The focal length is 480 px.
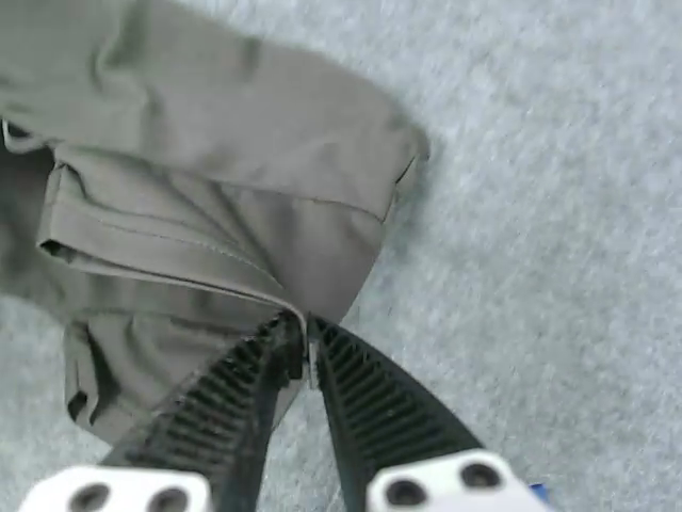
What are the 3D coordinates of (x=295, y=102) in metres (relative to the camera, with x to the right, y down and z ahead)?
(-0.021, -0.078, 0.257)

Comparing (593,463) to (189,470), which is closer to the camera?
(189,470)

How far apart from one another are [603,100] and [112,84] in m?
0.282

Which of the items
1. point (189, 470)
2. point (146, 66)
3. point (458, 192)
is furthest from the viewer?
point (458, 192)

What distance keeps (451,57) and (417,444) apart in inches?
9.94

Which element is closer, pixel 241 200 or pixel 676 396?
pixel 241 200

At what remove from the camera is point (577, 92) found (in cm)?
29.6

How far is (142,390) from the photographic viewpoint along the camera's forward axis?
237 mm

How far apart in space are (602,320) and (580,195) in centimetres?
8.0

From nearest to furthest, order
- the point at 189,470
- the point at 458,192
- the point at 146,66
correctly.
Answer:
the point at 189,470 < the point at 146,66 < the point at 458,192

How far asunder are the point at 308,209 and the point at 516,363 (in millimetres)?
160

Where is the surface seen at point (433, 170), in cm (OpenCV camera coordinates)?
(5.8, -4.7, 28.4)

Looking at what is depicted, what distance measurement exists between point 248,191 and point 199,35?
8.6cm

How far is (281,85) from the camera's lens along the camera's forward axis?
257 millimetres

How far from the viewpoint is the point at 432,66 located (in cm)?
28.2

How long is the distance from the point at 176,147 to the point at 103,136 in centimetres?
3.3

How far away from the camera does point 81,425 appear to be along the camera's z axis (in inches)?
9.38

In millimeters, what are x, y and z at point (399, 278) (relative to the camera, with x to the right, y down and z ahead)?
(38, 17, 282)

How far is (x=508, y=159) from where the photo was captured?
0.291 metres

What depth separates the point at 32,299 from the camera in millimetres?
246

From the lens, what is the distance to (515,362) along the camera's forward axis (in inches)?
11.63

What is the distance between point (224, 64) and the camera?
0.831 ft

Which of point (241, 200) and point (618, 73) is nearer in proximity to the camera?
point (241, 200)
